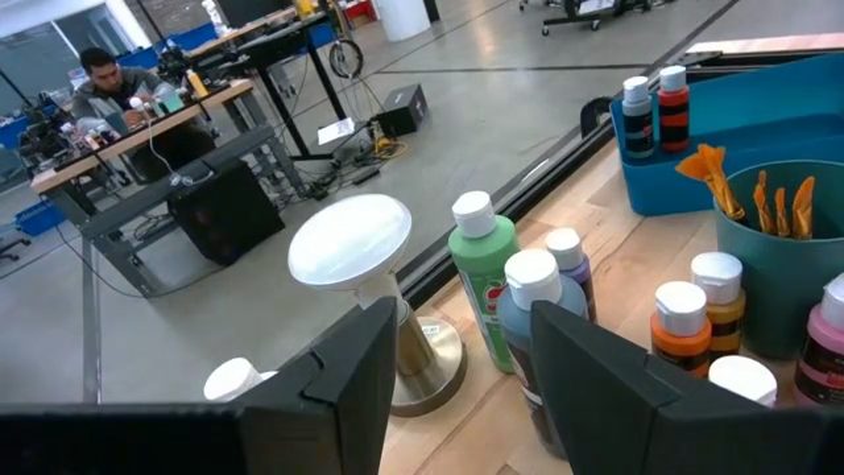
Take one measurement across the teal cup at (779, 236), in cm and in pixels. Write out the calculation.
Actual size ≈ 13.5 cm
Opposite edges: (779, 162), (779, 359)
Size in the image = 359 - 162 = 197 px
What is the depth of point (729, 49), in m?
0.690
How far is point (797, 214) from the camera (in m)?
0.228
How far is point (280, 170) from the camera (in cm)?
291.7
